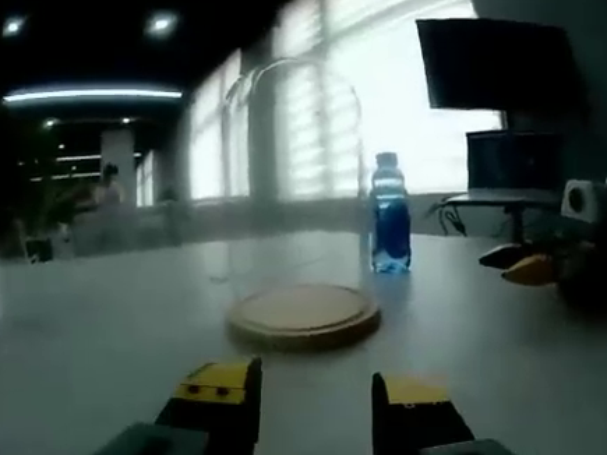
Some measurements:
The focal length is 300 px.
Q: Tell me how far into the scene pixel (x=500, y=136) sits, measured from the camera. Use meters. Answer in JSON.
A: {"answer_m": 0.888}
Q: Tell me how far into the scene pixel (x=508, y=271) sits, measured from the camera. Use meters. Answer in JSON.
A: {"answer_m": 0.224}
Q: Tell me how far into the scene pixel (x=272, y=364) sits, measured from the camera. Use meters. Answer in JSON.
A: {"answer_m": 0.225}
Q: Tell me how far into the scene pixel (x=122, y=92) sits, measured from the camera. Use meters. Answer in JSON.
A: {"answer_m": 3.390}
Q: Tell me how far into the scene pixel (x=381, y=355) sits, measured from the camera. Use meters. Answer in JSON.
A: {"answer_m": 0.227}
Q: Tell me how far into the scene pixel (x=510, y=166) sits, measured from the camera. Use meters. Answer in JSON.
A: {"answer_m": 0.875}
